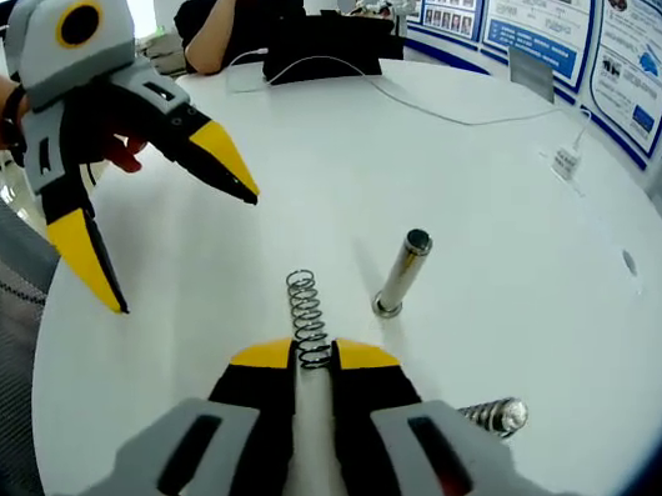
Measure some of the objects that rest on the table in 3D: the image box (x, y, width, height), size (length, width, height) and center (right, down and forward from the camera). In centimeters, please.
1. silver metal cylinder: [372, 229, 60, 88]; [1.6, 1.0, 5.8]; [3.3, 1.6, 11.9] cm

